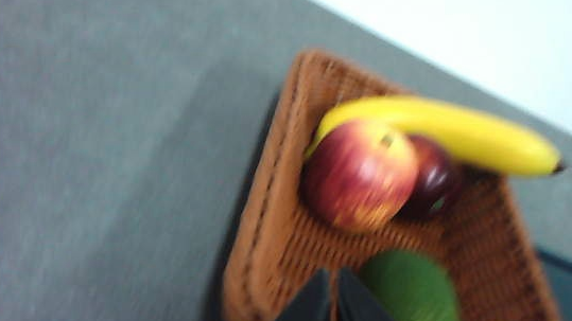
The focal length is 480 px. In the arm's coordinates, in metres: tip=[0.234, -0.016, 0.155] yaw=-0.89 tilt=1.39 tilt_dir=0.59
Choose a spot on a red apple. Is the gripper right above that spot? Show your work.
Red apple: at (357, 174)
Going straight down, the gripper lands: below the picture
Offset right in the picture ≈ 0.042 m
Offset up in the picture ≈ 0.159 m
Picture right, in the arm's axes = (cos(yaw), sin(yaw)) = (cos(-0.89), sin(-0.89)) = (0.629, -0.777)
Picture up, in the arm's axes = (-sin(yaw), cos(yaw)) = (0.777, 0.629)
Move = offset right × picture right + offset up × picture up = 0.042 × (0.629, -0.777) + 0.159 × (0.777, 0.629) = (0.150, 0.067) m
Target = tip + move = (0.234, -0.016) + (0.150, 0.067) = (0.384, 0.051) m
Length of the move = √(0.150² + 0.067²) = 0.164 m
Lined up (within 0.02 m)? 0.164 ≥ 0.02, so no
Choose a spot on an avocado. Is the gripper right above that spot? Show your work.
Avocado: at (417, 302)
Going straight down, the gripper lands: below the picture
Offset right in the picture ≈ 0.077 m
Offset up in the picture ≈ 0.079 m
Picture right, in the arm's axes = (cos(yaw), sin(yaw)) = (cos(-0.89), sin(-0.89)) = (0.629, -0.777)
Picture up, in the arm's axes = (-sin(yaw), cos(yaw)) = (0.777, 0.629)
Move = offset right × picture right + offset up × picture up = 0.077 × (0.629, -0.777) + 0.079 × (0.777, 0.629) = (0.110, -0.010) m
Target = tip + move = (0.234, -0.016) + (0.110, -0.010) = (0.344, -0.026) m
Length of the move = √(0.110² + (-0.010)²) = 0.110 m
Lined up (within 0.02 m)? 0.110 ≥ 0.02, so no
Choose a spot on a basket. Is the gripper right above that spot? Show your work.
Basket: at (267, 218)
Going straight down, the gripper lands: below the picture
Offset right in the picture ≈ -0.006 m
Offset up in the picture ≈ 0.092 m
Picture right, in the arm's axes = (cos(yaw), sin(yaw)) = (cos(-0.89), sin(-0.89)) = (0.629, -0.777)
Picture up, in the arm's axes = (-sin(yaw), cos(yaw)) = (0.777, 0.629)
Move = offset right × picture right + offset up × picture up = -0.006 × (0.629, -0.777) + 0.092 × (0.777, 0.629) = (0.068, 0.063) m
Target = tip + move = (0.234, -0.016) + (0.068, 0.063) = (0.302, 0.047) m
Length of the move = √(0.068² + 0.063²) = 0.093 m
Lined up (within 0.02 m)? 0.093 ≥ 0.02, so no
